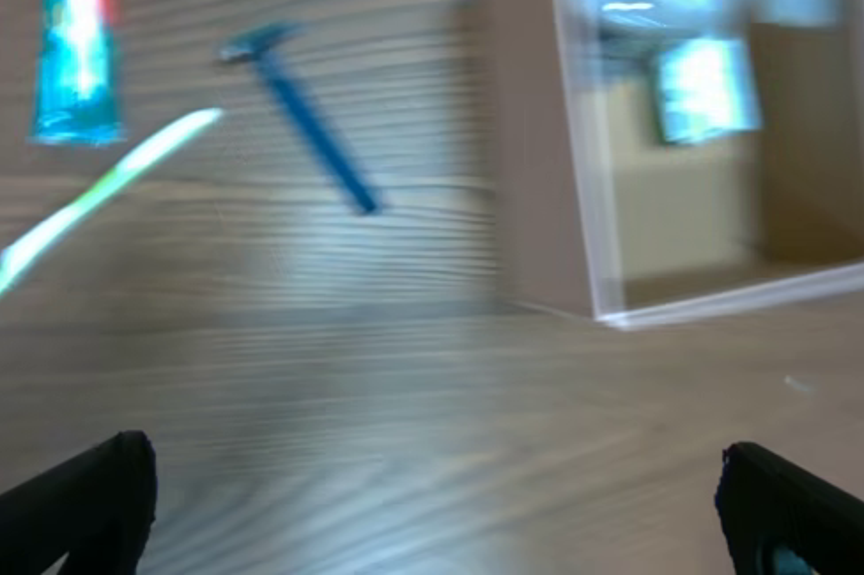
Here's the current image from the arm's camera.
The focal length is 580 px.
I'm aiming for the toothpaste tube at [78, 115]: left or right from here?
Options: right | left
left
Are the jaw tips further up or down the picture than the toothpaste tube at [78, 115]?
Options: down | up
down
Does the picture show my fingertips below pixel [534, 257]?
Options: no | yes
yes
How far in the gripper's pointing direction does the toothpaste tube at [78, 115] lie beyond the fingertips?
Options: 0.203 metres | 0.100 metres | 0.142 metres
0.203 metres
